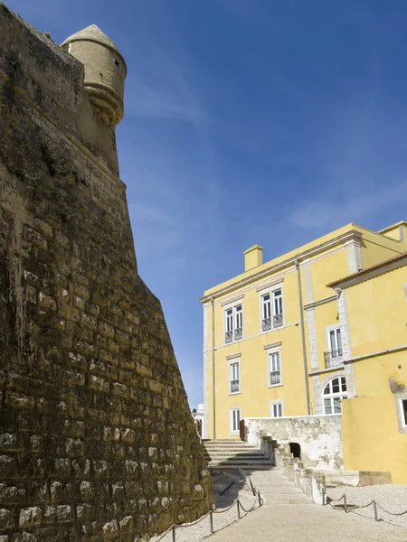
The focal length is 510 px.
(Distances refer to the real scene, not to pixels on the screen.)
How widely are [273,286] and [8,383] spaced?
66.9ft

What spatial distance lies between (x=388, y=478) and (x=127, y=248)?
911 cm

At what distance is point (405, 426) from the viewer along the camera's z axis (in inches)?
495

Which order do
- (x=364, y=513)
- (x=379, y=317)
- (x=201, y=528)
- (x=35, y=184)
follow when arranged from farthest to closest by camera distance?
(x=379, y=317), (x=364, y=513), (x=201, y=528), (x=35, y=184)

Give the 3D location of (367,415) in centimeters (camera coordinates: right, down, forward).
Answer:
(432, 380, 1352)

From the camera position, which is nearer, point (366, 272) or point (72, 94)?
point (72, 94)

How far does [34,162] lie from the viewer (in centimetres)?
593

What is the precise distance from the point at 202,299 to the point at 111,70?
2093cm

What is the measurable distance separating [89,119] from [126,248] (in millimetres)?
2040

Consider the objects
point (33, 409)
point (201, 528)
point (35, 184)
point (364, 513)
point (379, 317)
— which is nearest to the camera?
point (33, 409)

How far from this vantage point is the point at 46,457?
4719 mm

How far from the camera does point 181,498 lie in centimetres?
704

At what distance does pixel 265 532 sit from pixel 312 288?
612 inches

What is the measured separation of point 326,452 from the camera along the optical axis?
14695mm

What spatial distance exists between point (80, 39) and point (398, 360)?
1080cm

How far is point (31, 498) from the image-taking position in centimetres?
443

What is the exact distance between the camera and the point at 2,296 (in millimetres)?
4711

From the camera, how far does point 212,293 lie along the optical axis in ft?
91.7

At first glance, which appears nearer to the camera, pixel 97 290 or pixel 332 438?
pixel 97 290

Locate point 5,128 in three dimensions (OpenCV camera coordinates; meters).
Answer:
(-2.15, -1.55, 5.57)

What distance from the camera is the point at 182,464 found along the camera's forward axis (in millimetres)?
7305

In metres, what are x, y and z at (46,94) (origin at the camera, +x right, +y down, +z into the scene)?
(-2.05, -2.31, 6.69)
